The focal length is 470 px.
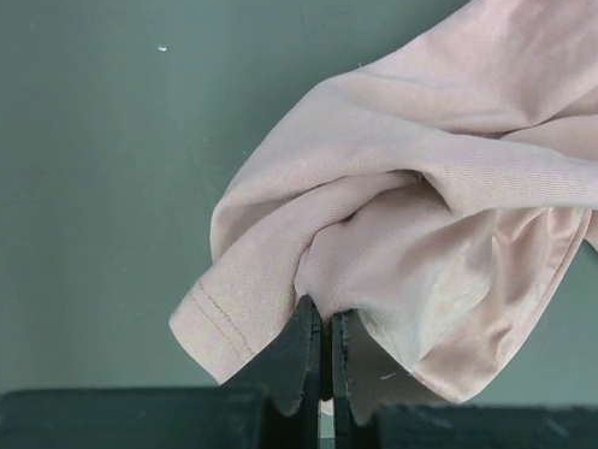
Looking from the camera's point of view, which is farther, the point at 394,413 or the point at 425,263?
the point at 425,263

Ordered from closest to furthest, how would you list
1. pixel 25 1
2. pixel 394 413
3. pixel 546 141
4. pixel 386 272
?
pixel 394 413 < pixel 386 272 < pixel 546 141 < pixel 25 1

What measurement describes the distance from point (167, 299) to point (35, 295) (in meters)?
0.074

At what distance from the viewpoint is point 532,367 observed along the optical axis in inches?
10.92

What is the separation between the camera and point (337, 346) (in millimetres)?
99

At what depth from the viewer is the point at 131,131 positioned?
0.869 feet

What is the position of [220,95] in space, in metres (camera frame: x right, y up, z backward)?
(-0.043, 0.071, -0.265)

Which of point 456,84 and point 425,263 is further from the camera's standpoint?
point 456,84

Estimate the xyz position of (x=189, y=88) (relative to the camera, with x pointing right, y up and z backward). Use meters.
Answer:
(-0.060, 0.074, -0.264)

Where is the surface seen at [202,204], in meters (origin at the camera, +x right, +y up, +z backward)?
(-0.054, 0.011, -0.268)

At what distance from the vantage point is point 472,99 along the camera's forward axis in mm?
228

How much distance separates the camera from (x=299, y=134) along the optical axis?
18.8cm

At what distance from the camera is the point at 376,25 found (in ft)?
0.867

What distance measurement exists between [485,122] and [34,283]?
0.844ft

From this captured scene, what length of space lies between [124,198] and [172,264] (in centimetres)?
4.5

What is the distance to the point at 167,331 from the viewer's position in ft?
0.893

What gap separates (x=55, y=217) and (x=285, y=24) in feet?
0.543

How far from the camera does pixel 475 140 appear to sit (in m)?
0.174

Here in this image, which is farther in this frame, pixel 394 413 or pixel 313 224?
pixel 313 224

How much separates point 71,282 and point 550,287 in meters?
0.275

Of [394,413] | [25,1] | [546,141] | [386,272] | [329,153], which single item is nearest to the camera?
[394,413]

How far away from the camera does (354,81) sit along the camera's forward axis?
0.222 metres

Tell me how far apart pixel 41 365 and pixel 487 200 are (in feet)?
0.842
